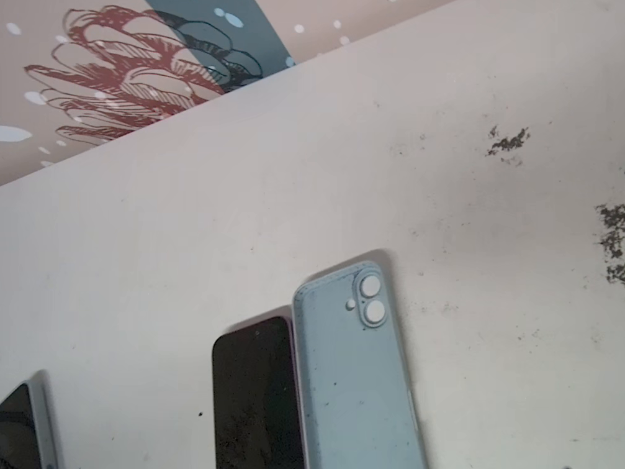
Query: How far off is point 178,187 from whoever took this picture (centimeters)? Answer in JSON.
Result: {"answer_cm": 43.7}
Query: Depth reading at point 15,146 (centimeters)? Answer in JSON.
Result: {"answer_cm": 57.6}
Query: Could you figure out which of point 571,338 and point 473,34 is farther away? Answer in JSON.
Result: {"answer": "point 473,34"}
